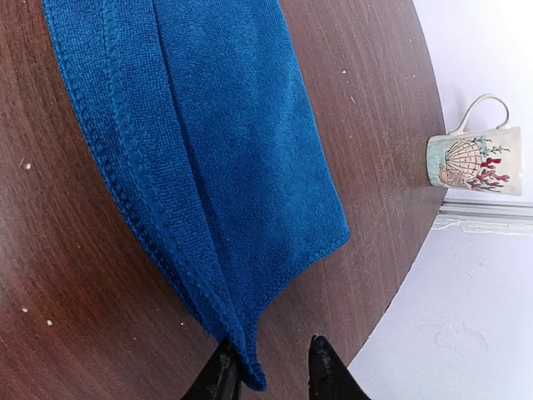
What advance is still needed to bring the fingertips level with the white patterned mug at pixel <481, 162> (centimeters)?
21.8 cm.
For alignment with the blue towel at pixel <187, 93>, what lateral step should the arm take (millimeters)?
Left 40 mm.
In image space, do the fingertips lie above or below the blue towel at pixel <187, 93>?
Below.
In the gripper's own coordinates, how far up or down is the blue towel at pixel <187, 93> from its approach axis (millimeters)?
Up 83 mm.
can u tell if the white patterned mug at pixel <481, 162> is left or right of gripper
Right.
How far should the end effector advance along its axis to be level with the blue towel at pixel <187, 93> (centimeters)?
6.5 cm.
